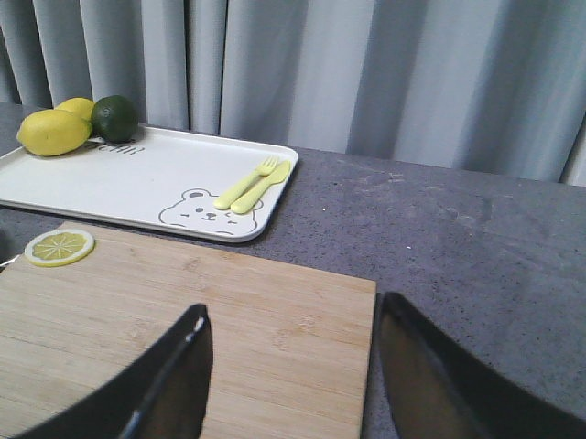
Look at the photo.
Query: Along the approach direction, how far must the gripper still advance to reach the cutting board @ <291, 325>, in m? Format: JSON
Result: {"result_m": 0.209}
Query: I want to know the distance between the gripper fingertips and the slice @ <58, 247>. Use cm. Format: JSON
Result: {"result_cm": 38.3}
